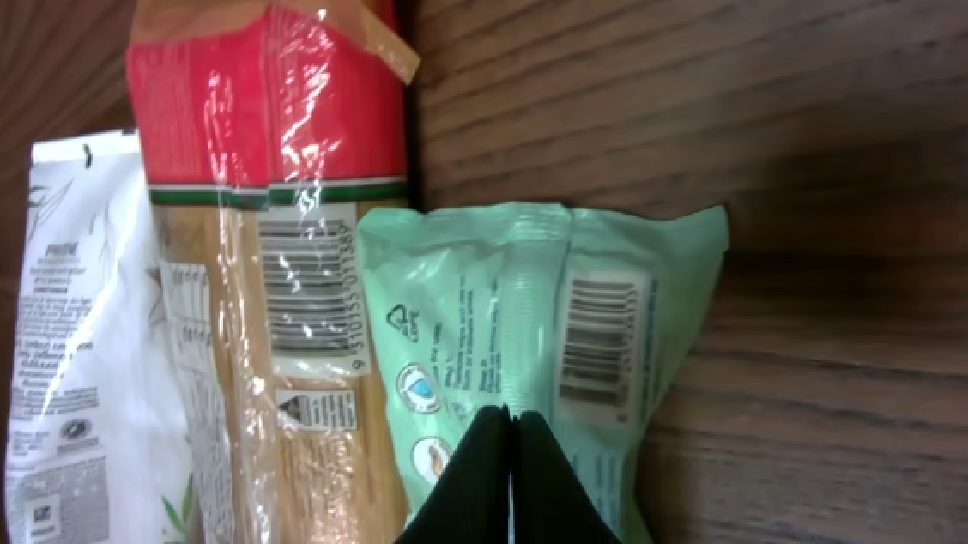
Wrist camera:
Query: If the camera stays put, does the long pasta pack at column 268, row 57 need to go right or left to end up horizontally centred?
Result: right
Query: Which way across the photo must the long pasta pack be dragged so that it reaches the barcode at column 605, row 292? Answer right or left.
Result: right
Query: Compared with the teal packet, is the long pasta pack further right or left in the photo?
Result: left
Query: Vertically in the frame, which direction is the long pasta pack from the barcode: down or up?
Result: up
